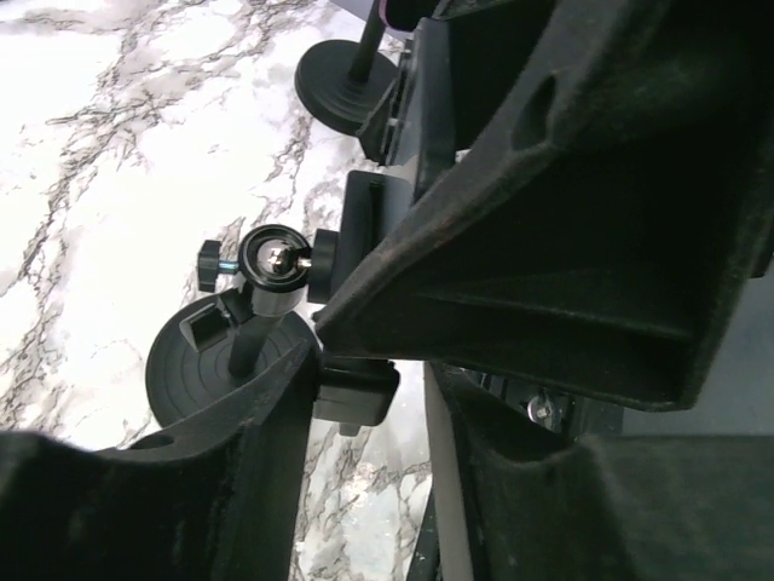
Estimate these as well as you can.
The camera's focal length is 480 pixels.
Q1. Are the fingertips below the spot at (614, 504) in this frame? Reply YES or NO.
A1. NO.

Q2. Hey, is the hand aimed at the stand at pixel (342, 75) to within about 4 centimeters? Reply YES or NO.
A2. NO

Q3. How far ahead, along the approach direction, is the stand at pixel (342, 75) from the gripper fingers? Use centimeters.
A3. 36.5 centimeters.

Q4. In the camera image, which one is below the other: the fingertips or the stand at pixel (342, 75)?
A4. The fingertips.

